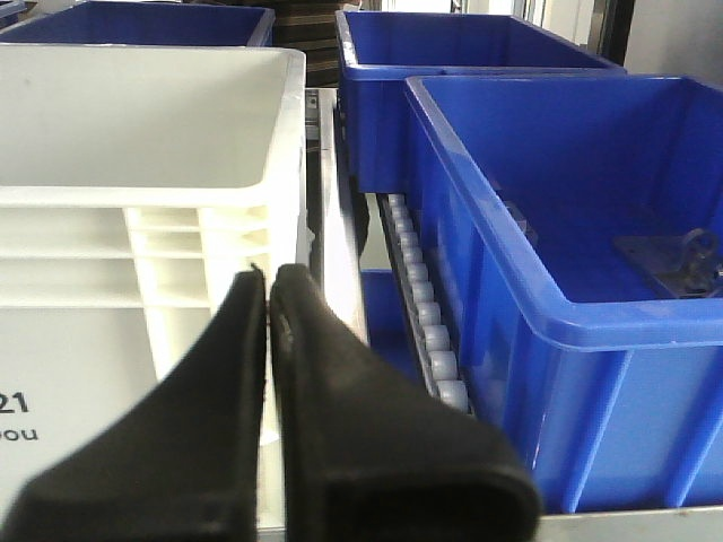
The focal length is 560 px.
Say the depth of the spot at (x=133, y=40). (in millimetres) Roughly is fine. Answer in JSON. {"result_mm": 1033}
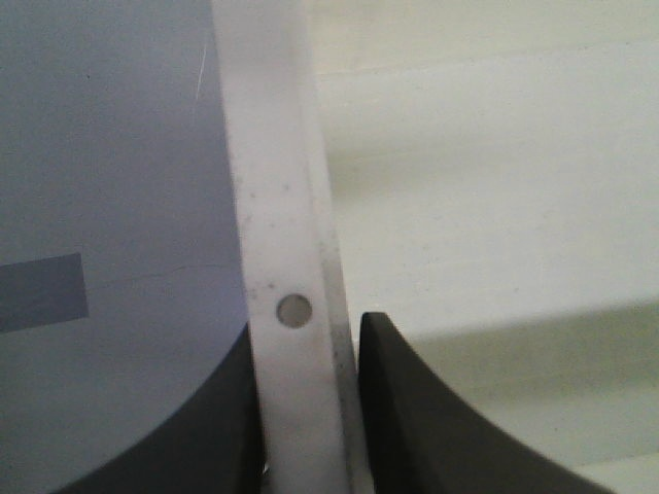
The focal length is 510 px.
Say the depth of the spot at (x=515, y=152). (in millimetres) Roughly is fine. Answer in JSON. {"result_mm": 302}
